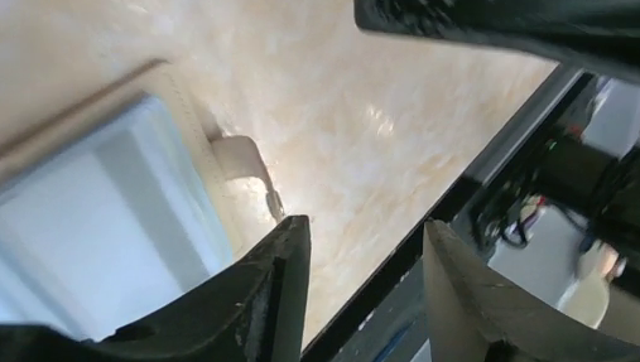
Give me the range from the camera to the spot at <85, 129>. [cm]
18 cm
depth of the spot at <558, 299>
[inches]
33 in
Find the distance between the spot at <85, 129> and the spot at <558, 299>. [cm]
82 cm
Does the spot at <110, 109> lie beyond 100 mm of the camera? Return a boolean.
True
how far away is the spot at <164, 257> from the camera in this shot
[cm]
23 cm
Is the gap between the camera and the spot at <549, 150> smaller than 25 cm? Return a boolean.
False
